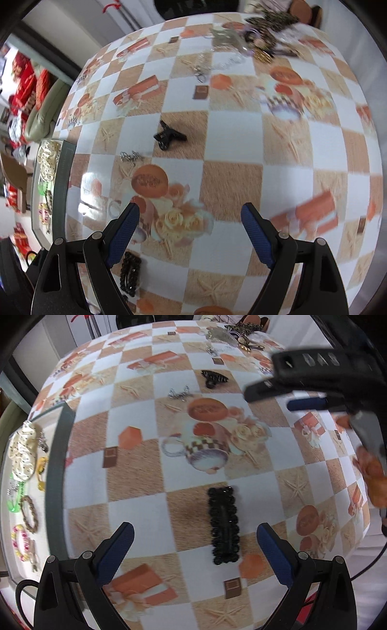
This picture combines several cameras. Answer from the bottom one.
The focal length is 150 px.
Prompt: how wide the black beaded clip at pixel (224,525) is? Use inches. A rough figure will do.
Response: 1 in or so.

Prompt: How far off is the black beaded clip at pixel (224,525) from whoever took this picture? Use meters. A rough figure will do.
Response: 0.14 m or so.

